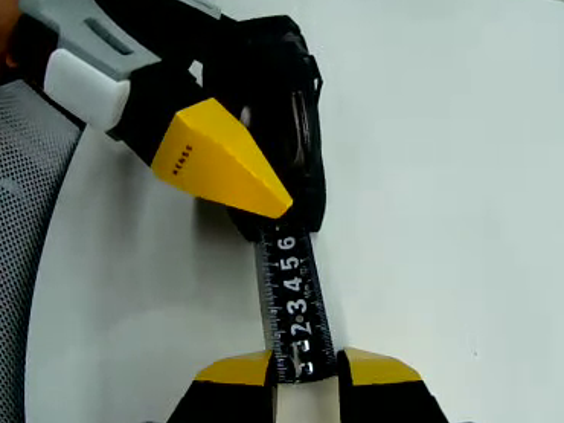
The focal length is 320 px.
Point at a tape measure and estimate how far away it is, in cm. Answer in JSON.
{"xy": [291, 298], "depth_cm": 11.8}
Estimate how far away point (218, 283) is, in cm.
14.7
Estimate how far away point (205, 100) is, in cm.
10.4
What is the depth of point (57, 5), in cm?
8.1
